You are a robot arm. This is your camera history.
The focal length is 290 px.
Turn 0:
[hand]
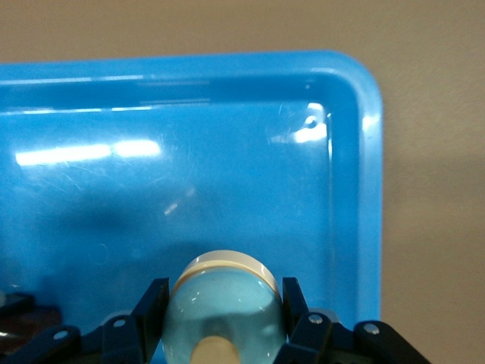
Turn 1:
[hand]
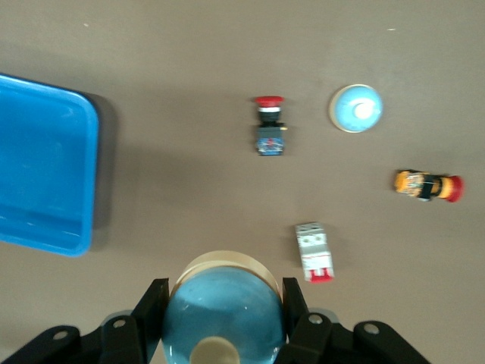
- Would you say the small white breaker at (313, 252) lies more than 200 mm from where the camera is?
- Yep
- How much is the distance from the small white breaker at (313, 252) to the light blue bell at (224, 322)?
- 309 mm
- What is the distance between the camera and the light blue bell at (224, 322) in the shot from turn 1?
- 123 mm
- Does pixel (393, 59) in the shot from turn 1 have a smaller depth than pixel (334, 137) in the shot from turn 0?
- Nope
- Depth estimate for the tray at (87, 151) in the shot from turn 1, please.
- 419 mm
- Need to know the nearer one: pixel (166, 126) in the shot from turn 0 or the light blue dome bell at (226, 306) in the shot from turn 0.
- The light blue dome bell at (226, 306) in the shot from turn 0
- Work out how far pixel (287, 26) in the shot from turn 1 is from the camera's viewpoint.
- 379 mm
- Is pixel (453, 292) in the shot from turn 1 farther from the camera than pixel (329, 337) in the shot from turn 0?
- Yep
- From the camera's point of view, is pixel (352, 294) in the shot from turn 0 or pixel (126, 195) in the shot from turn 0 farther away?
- Pixel (126, 195) in the shot from turn 0
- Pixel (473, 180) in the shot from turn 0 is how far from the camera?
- 204 mm
